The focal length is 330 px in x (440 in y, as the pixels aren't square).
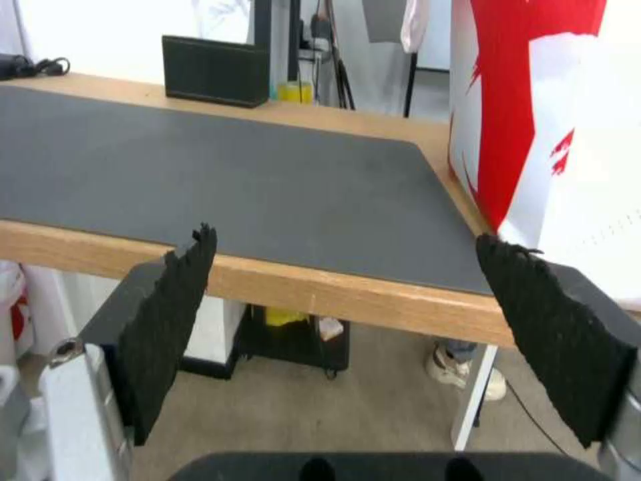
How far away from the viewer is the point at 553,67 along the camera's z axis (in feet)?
0.65

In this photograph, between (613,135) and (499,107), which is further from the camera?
(499,107)

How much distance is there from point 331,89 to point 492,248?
2.63 meters

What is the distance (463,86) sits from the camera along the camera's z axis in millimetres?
309

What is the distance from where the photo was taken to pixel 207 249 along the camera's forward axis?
0.13 meters

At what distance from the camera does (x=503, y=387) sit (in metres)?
1.21

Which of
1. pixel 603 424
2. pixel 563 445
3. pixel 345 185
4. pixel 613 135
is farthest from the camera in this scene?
pixel 563 445

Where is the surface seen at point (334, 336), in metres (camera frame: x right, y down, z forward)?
(0.054, 0.308, 1.361)

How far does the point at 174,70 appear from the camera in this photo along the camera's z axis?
69.7cm

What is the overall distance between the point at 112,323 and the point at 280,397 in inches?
45.86

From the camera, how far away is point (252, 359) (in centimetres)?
128.1

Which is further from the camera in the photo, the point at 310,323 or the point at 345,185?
the point at 310,323

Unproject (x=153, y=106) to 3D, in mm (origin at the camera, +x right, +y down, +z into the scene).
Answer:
(-320, -188, 618)

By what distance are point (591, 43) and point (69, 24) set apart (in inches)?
43.76

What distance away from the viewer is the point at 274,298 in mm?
234

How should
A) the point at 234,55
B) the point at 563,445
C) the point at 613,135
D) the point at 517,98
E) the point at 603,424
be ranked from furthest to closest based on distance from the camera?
the point at 563,445 → the point at 234,55 → the point at 517,98 → the point at 613,135 → the point at 603,424

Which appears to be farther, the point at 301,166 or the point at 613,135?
the point at 301,166

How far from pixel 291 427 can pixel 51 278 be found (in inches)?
33.60

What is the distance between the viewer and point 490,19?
0.25 metres

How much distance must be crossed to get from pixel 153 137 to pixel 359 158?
292 mm

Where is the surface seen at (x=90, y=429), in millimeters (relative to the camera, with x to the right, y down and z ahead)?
(-43, 27, 60)

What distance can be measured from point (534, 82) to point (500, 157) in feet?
0.17

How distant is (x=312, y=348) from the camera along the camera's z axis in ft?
4.24
